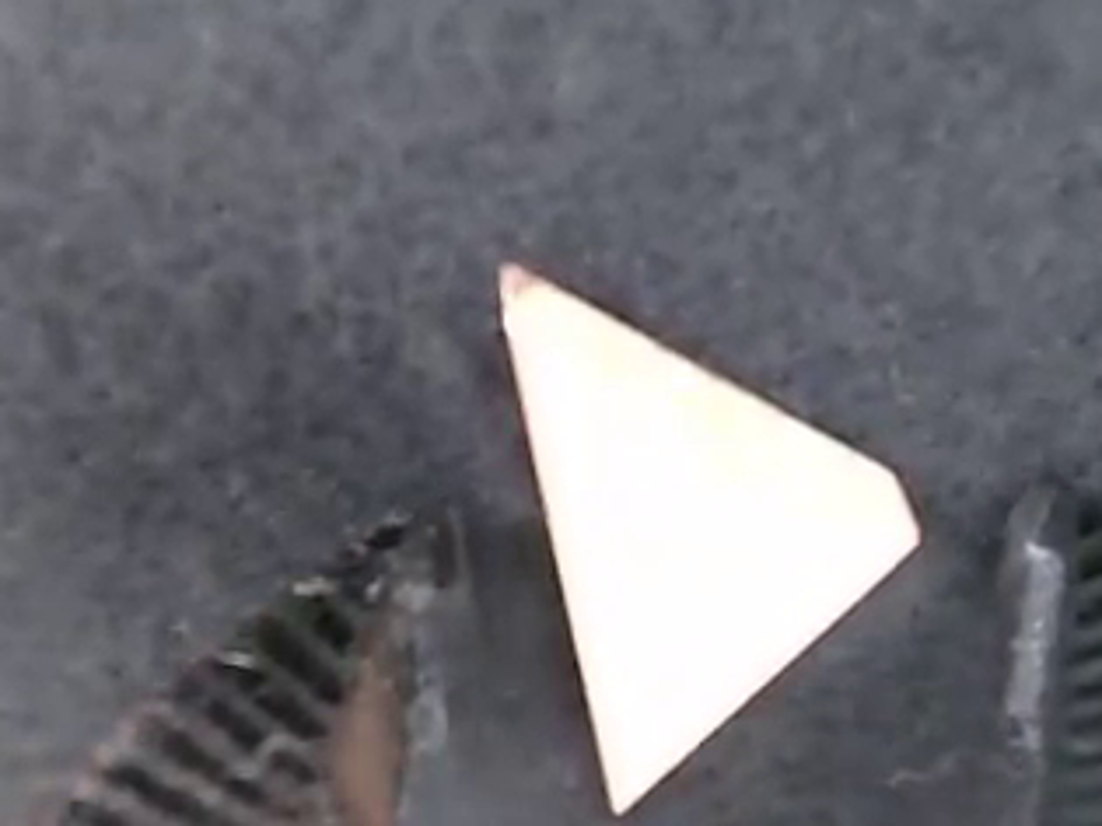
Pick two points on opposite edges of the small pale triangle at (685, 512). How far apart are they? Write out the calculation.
Actual size ~ 2.5 cm
Opposite edges: (553, 542), (884, 468)
Size in pixels = sqrt((884 - 553)**2 + (542 - 468)**2) = 339 px
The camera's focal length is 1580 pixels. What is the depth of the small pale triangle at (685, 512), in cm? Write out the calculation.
Distance = focal length * actual size / size in pixels = 1580 * 2.5 / 339 = 11.7 cm
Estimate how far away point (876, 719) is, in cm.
12.7
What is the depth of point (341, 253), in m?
0.108
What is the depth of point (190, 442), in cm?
11.5
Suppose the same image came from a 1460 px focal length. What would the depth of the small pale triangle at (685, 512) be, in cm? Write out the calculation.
Distance = focal length * actual size / size in pixels = 1460 * 2.5 / 339 = 10.8 cm
